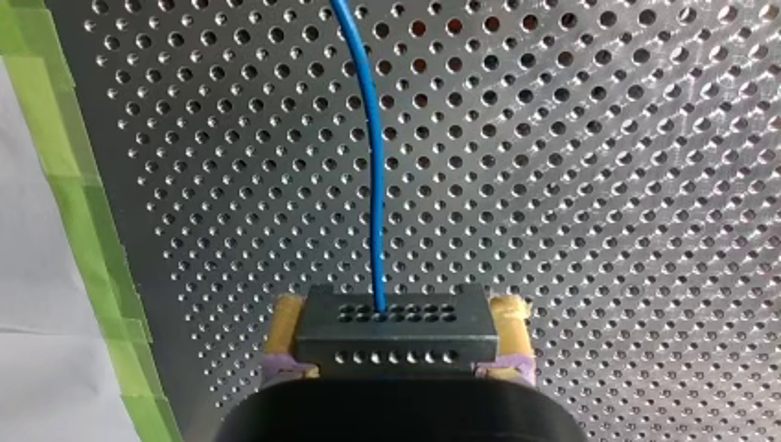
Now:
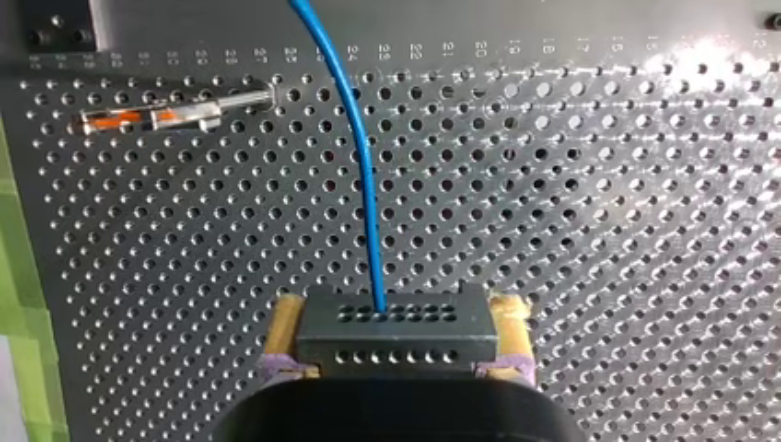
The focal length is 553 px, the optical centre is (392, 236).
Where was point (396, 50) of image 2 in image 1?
out of view
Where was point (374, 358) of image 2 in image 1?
moved
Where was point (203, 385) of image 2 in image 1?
[270, 108]
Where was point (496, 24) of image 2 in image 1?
out of view
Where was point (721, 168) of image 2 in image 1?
out of view
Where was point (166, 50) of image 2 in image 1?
out of view
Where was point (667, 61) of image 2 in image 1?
out of view
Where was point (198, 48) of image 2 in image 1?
out of view
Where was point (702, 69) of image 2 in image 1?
out of view
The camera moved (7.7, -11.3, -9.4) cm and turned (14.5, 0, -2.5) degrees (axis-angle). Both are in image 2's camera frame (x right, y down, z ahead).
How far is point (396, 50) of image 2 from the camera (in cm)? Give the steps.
Match in image 1: out of view, so can't triangulate
Depth by eye ≈ 34.8 cm
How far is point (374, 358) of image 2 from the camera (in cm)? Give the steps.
Match in image 1: it moved, so can't triangulate
Depth by eye ≈ 11.2 cm
